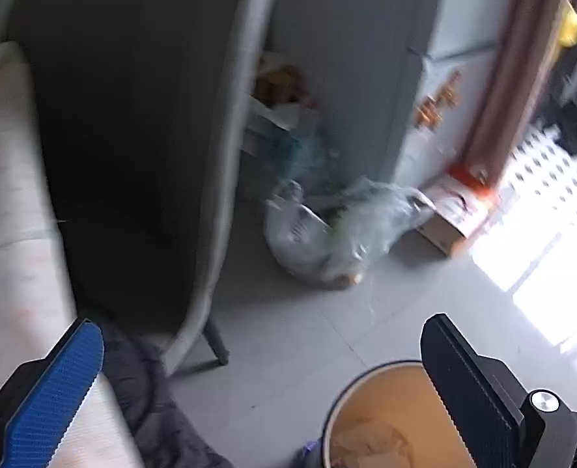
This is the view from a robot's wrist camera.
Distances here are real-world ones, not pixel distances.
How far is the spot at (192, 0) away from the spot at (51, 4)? About 10.7 in
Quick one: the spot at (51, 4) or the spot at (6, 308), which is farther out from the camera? The spot at (51, 4)
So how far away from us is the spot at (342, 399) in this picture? About 18.8 in
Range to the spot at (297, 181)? About 39.4 in
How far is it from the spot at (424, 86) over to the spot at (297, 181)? About 15.5 in
